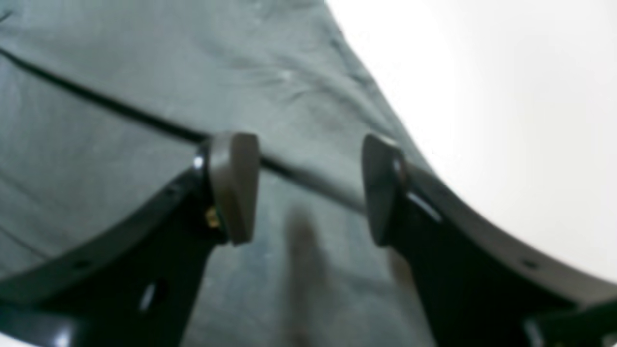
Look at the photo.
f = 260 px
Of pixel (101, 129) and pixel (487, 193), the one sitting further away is pixel (101, 129).
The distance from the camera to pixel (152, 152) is 18.9 cm.
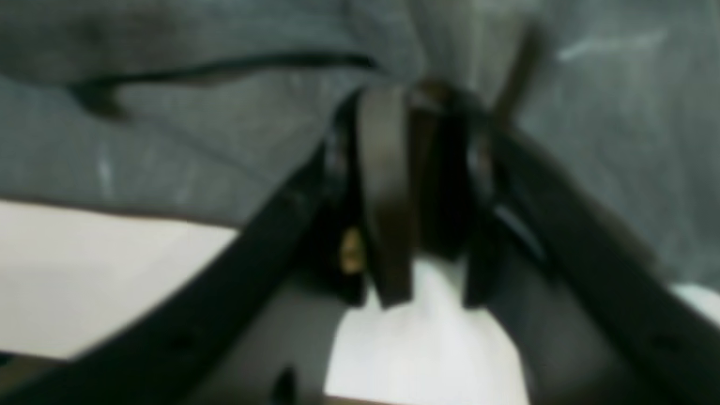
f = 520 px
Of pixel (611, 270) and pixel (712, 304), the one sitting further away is pixel (712, 304).
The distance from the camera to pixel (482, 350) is 13.0 cm.
